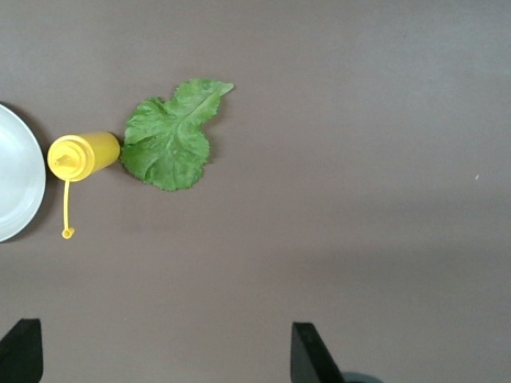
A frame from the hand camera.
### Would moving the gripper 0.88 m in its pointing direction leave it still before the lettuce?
no

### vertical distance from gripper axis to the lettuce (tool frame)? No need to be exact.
0.06 m up

